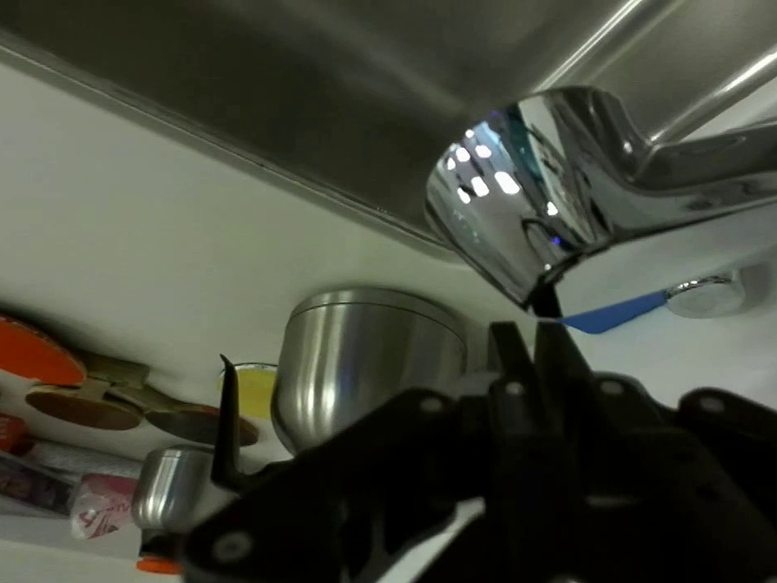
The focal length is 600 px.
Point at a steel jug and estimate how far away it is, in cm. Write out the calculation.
Pixel: (368, 361)
Edges: (273, 388), (452, 309)
Size in the image = sqrt((452 - 273)^2 + (388 - 309)^2) = 196 px
Real size: about 16.1 cm
Distance from the camera = focal length * real size / size in the image = 600 * 16.1 / 196 = 49.3 cm
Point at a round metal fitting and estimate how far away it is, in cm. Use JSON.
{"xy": [706, 296], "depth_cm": 34.5}
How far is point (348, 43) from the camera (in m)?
0.442
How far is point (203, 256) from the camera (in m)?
0.468
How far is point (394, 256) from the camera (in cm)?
44.4
